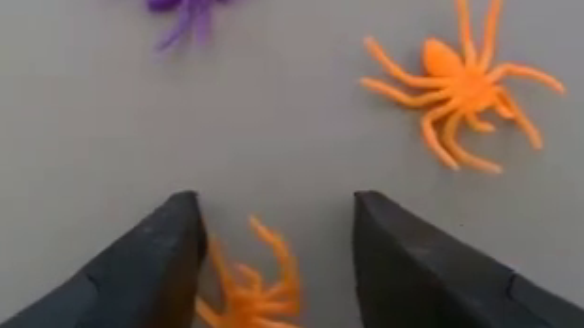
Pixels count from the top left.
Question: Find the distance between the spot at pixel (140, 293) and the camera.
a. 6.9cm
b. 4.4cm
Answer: a.

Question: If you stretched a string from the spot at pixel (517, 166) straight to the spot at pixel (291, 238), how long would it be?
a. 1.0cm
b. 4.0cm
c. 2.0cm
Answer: b.

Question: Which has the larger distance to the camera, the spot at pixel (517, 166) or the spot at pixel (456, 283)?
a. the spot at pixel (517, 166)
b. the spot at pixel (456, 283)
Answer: a.

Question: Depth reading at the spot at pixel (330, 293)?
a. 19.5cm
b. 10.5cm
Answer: b.

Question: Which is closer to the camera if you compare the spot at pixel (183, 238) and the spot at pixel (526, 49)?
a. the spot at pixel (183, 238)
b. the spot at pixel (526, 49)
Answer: a.

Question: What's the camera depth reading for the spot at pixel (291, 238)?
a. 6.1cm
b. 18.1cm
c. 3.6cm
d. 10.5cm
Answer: d.

